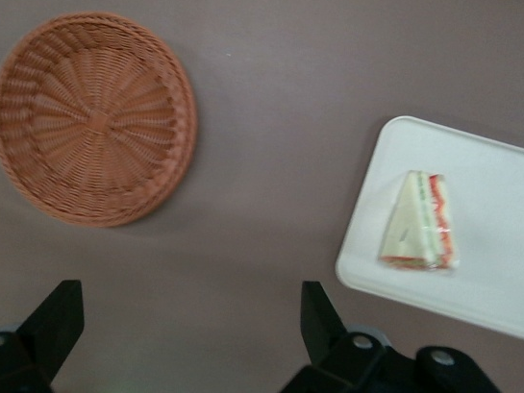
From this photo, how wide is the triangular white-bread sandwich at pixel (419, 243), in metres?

~0.08 m.

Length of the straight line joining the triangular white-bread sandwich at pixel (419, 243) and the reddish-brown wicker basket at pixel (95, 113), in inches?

~19 in.

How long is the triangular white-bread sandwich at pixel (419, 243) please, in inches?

~5 in.

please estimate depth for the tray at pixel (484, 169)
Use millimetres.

~535 mm.

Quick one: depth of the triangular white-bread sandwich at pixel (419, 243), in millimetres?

~467 mm.

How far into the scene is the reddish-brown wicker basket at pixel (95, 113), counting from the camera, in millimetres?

~548 mm.

